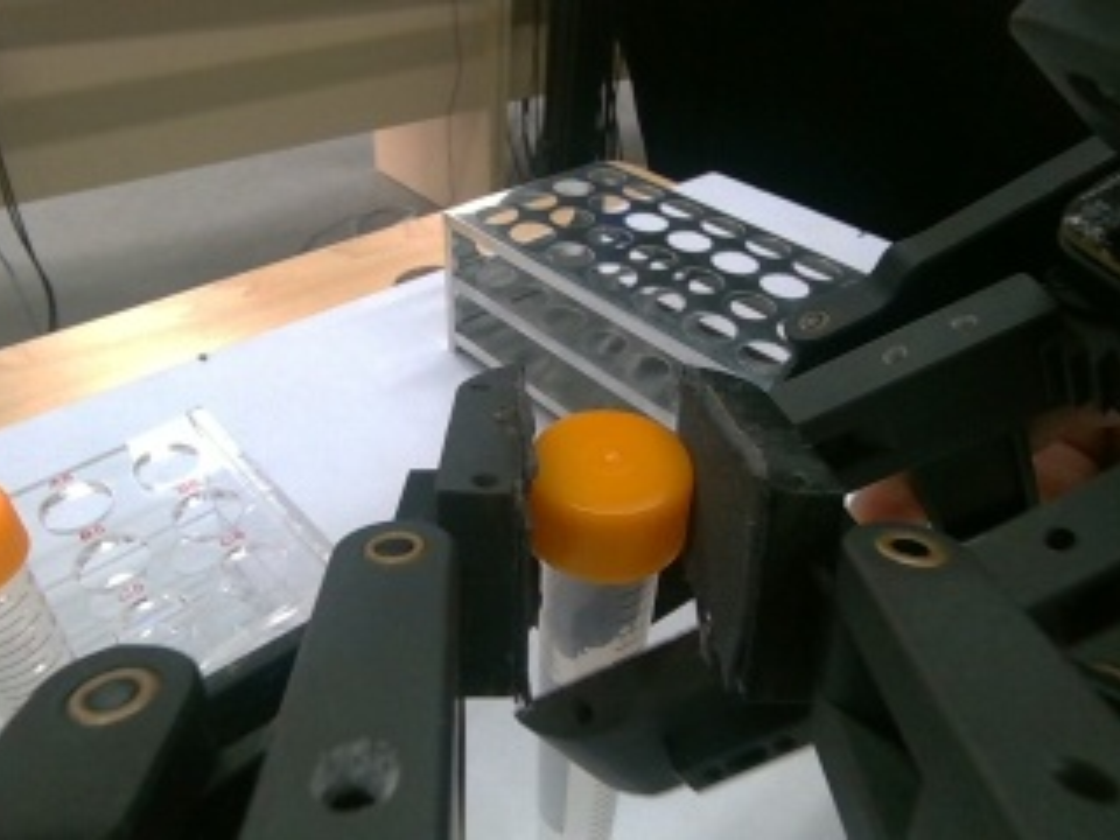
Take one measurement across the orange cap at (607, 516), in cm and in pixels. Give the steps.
True size: about 2.3 cm
Edges: (600, 582), (620, 416)
Size in pixels = sqrt((620 - 600)^2 + (582 - 416)^2) = 167 px
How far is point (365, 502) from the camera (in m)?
0.296
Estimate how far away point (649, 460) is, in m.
0.099
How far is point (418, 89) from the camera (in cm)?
160.3
